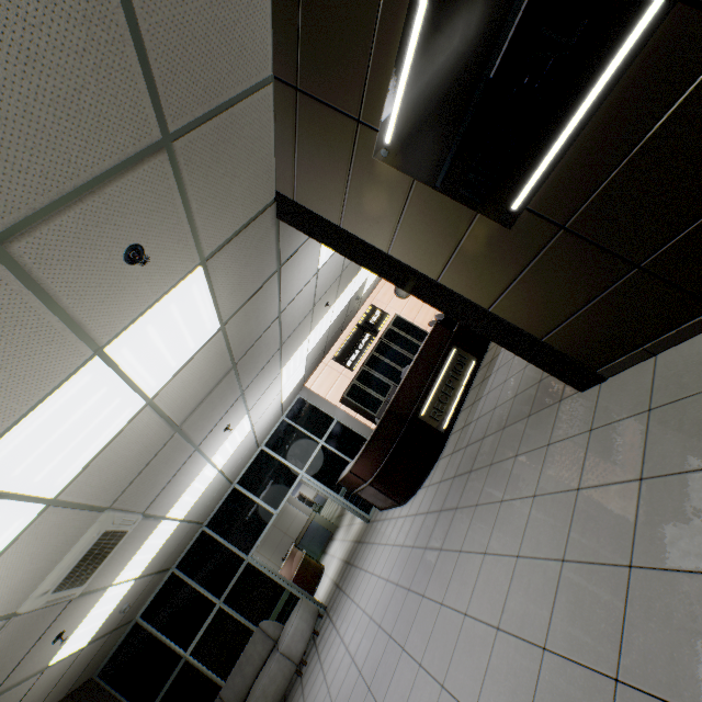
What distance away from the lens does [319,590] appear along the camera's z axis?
9570 millimetres

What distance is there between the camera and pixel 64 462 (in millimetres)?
2645

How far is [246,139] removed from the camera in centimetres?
252

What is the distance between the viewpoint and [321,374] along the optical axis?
33.4 feet

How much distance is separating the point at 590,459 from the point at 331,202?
2.84 meters

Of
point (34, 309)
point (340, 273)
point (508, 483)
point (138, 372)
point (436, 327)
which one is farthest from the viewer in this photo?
point (436, 327)

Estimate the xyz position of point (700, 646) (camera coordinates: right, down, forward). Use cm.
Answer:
(136, 115, 136)

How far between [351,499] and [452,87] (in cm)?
861

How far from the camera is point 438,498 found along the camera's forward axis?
16.4ft

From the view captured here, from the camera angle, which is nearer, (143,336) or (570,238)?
(570,238)

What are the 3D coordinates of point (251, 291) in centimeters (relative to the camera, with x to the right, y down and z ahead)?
(-110, -66, 388)

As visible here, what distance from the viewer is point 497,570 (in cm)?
281

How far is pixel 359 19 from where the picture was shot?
1.94 m

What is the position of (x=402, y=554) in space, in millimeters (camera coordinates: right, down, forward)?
(741, 2957, 5102)

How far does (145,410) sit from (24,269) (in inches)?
74.1

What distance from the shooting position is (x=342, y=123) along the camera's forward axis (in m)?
2.44

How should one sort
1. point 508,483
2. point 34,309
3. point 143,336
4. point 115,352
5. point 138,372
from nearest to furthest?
point 34,309
point 115,352
point 143,336
point 138,372
point 508,483

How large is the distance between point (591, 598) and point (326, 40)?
353 cm

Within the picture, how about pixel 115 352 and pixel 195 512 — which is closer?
pixel 115 352

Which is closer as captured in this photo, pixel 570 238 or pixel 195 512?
pixel 570 238

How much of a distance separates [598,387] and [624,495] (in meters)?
1.10

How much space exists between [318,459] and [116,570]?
492 cm

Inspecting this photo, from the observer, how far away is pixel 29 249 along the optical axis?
5.36ft
